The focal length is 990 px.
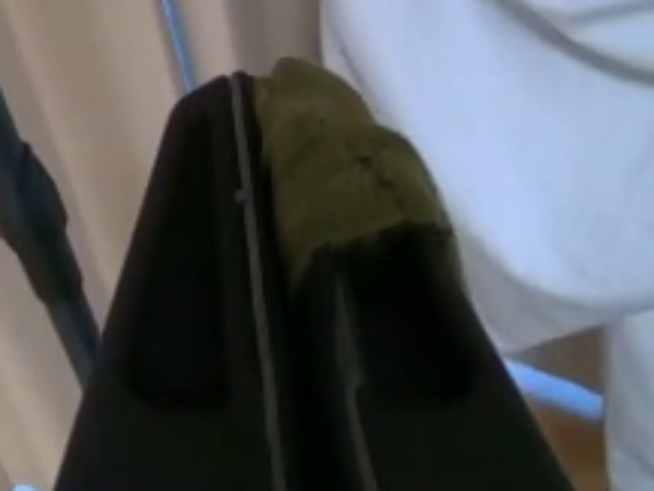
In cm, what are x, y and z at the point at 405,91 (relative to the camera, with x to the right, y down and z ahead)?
(4.7, -10.0, 63.9)

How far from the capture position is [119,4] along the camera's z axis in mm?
653

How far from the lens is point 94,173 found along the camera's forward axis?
768 millimetres

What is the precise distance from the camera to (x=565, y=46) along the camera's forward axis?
59.6 cm

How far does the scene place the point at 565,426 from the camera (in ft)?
4.080

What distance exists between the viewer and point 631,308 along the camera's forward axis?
0.648 metres

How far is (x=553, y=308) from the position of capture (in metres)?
0.672

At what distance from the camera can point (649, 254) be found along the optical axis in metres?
0.617

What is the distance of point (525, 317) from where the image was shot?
692 millimetres

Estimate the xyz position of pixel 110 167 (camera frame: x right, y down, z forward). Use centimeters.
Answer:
(-17.7, -6.4, 77.3)

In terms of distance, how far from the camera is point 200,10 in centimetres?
68.3
